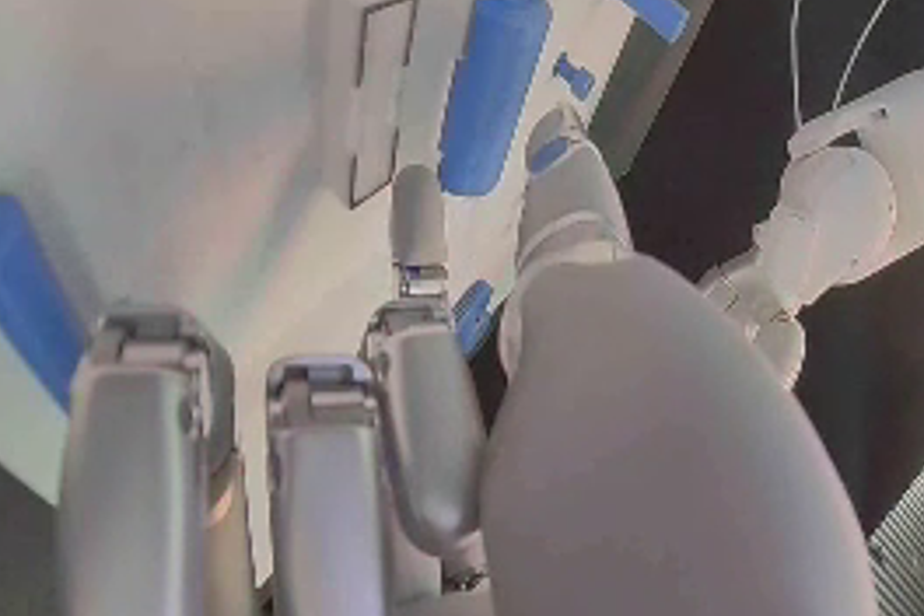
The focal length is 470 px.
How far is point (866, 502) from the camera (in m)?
1.006
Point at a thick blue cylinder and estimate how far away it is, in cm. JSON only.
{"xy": [505, 36], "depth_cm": 12.7}
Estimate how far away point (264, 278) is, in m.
0.134
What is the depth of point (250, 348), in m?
0.144
